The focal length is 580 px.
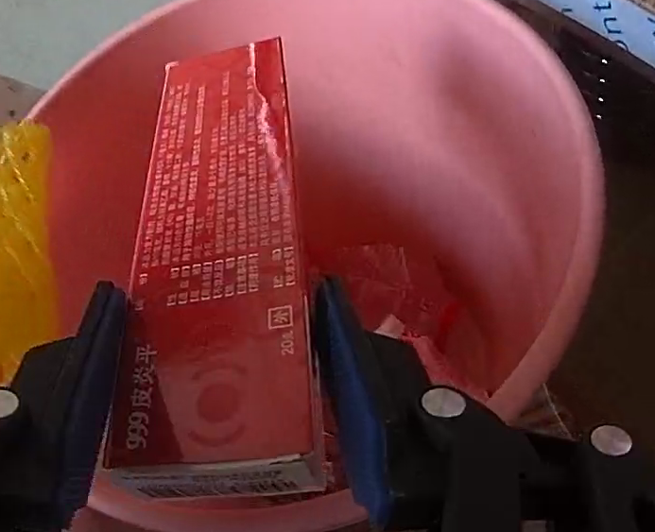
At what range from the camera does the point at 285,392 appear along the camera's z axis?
107 mm

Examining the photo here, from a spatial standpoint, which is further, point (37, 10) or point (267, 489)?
point (37, 10)

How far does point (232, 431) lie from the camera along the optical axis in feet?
0.340

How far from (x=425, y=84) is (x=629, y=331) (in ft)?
0.900

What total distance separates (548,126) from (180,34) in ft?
0.542

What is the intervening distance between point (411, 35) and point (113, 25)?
857 mm

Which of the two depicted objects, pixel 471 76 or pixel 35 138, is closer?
pixel 35 138

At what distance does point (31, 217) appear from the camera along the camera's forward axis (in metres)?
0.148

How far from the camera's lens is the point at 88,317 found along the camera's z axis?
0.345ft

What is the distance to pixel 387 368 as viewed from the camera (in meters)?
0.095

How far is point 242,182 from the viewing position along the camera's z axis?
136 mm

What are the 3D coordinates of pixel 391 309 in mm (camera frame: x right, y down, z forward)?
(40, 27, 361)

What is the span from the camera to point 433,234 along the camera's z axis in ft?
1.100

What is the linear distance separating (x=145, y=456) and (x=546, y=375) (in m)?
0.090

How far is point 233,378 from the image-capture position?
0.110 m

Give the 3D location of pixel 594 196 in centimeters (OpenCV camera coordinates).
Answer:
(7.4, -1.5, 14.7)

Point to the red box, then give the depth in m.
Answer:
(222, 268), 0.123 m

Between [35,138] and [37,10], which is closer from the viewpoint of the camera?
[35,138]
